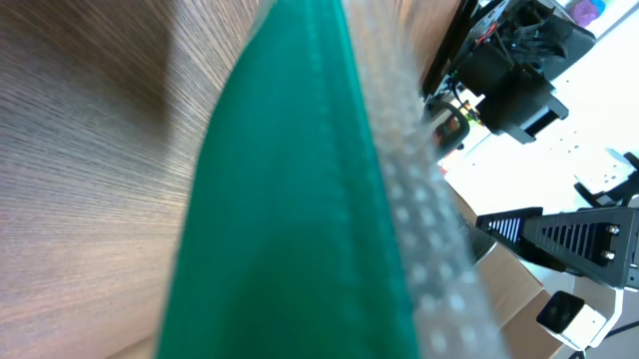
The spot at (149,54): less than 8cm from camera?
No.
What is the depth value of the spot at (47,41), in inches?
The spot at (47,41) sits about 4.4in away.
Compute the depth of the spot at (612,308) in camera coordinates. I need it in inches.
Estimated at 11.5in.
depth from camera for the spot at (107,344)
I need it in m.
0.490m.
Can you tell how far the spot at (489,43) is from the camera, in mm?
The depth is 434mm.
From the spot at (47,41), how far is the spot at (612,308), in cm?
Straight line: 43.6cm.
